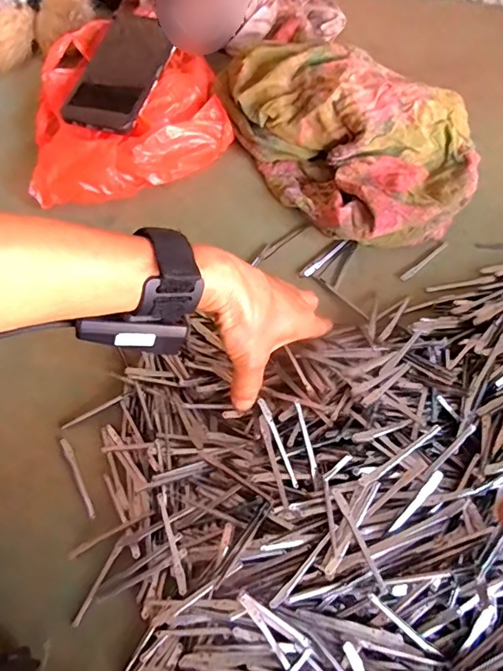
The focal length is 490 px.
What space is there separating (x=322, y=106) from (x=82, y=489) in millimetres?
403

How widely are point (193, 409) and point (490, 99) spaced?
1.685 feet

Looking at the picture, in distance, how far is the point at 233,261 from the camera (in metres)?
0.295

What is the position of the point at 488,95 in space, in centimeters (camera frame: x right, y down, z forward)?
(28.7, -29.0, 59.1)

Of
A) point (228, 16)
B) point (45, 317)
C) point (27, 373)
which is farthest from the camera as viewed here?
point (228, 16)

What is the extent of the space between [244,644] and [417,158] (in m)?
0.452

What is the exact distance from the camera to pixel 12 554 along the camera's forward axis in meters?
0.351

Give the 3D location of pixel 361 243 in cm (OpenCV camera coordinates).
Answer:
(10.9, -9.1, 48.3)

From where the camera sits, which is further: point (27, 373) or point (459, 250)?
point (459, 250)

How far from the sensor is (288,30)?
22.45 inches

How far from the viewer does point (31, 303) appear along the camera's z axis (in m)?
0.228

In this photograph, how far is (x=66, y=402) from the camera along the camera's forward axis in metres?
0.410

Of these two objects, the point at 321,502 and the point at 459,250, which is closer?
the point at 321,502

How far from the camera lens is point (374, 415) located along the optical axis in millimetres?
355

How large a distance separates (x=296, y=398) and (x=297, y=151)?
0.283 m

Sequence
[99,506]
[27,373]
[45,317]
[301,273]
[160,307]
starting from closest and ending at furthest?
[45,317] < [160,307] < [99,506] < [27,373] < [301,273]

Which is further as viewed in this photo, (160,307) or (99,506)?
(99,506)

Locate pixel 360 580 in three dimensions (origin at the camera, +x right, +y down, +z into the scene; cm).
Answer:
(7.0, 15.8, 31.5)

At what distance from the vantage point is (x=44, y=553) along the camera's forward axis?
351 mm

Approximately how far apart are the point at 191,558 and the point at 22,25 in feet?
2.117

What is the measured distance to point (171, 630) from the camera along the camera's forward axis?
326mm

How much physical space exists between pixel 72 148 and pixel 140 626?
42.9 centimetres

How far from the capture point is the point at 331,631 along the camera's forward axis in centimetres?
31.6
